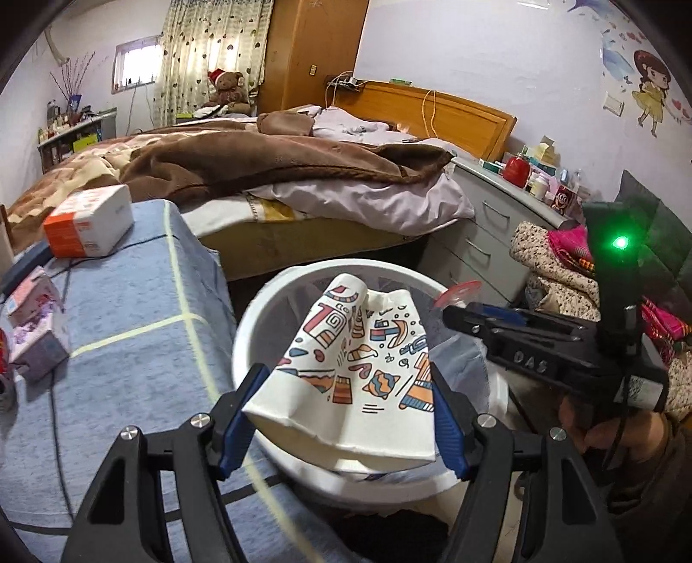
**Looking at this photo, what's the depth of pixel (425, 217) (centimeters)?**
72.4 centimeters

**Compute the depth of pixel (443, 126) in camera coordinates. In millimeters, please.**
1027 millimeters

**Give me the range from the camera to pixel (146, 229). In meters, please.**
0.288 meters

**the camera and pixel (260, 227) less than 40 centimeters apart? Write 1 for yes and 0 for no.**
0

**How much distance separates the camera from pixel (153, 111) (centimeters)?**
147.2 centimeters

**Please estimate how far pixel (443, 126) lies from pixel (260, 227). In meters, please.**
1.047 meters

